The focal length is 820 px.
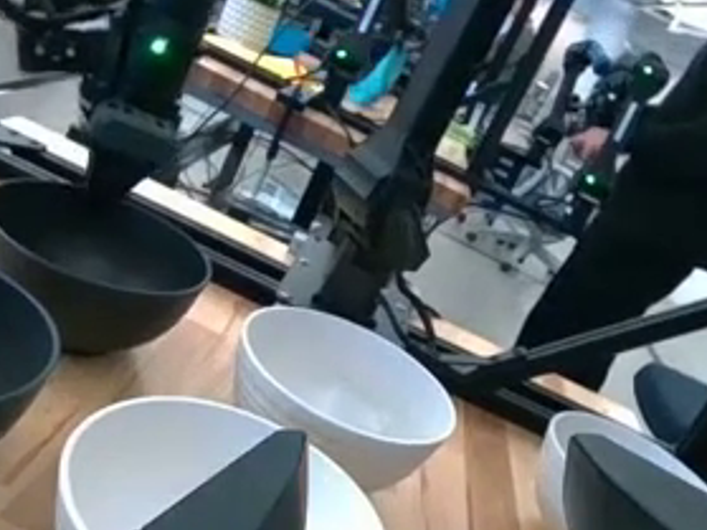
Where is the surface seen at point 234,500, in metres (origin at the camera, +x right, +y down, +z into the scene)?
(-0.012, 0.024, 0.082)

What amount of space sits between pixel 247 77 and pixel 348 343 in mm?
1340

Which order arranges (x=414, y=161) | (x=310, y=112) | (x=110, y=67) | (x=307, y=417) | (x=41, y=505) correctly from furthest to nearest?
(x=310, y=112)
(x=414, y=161)
(x=110, y=67)
(x=307, y=417)
(x=41, y=505)

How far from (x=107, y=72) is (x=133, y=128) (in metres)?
0.040

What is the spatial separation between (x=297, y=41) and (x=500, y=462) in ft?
5.451

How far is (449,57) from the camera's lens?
0.640 m

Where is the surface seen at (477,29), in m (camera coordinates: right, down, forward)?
(0.094, -0.177, 0.633)

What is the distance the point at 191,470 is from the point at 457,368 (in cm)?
38.9

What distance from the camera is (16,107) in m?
3.731

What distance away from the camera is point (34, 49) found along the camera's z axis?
21.52 inches

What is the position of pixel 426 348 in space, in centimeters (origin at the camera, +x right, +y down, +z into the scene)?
(7.0, 8.0, 77.3)

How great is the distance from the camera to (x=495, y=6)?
2.057ft

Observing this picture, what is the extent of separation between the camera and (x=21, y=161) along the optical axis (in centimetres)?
77.6

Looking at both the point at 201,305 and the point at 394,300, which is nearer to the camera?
the point at 201,305

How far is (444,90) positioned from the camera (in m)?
0.654

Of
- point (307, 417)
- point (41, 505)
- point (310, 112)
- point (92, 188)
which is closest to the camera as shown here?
point (41, 505)

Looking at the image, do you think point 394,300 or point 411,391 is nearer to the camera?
point 411,391

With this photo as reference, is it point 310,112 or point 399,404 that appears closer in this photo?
point 399,404

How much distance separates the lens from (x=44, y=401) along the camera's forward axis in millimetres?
492

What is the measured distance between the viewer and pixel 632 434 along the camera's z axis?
0.654 meters

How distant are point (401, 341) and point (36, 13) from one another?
1.342 feet

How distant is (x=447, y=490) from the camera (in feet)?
1.986

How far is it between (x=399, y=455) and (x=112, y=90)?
1.008 ft
